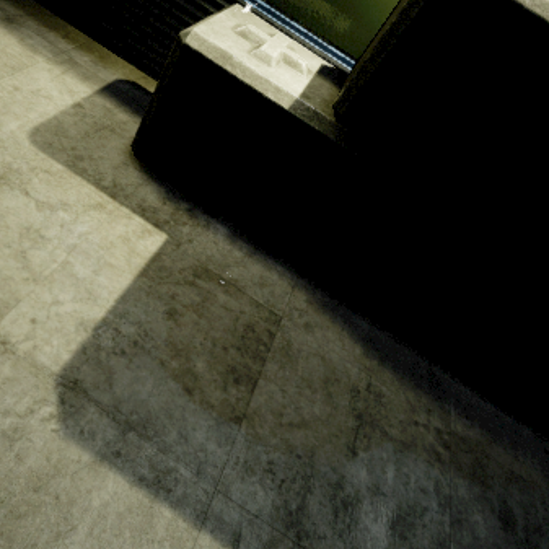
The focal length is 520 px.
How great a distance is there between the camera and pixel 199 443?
2.44m

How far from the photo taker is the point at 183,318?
2.88 meters

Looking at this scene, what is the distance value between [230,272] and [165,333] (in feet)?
2.44

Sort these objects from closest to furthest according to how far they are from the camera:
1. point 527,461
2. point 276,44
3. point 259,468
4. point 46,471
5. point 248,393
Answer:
point 46,471 → point 259,468 → point 248,393 → point 276,44 → point 527,461

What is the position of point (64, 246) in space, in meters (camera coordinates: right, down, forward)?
(-1.17, -0.15, 2.73)

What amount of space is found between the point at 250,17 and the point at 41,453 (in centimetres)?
311

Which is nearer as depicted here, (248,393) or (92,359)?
(92,359)

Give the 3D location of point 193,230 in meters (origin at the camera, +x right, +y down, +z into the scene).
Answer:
(-0.56, -0.29, 3.42)

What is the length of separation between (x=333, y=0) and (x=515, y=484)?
11.4 ft

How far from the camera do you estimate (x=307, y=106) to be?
313cm

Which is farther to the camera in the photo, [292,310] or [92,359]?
[292,310]

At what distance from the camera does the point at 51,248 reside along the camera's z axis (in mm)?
2678

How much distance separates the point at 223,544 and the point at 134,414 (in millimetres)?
668

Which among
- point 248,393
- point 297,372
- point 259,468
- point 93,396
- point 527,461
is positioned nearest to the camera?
point 93,396

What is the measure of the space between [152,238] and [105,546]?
5.81 ft

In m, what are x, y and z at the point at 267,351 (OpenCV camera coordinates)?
(-0.06, 0.44, 3.08)

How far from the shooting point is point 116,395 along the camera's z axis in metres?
2.35

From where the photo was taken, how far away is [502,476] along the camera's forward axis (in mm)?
3489

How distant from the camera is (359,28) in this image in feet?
13.2

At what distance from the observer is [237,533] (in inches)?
89.5

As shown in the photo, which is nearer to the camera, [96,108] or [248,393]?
[248,393]

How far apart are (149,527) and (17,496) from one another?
54cm

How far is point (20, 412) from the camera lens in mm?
2051
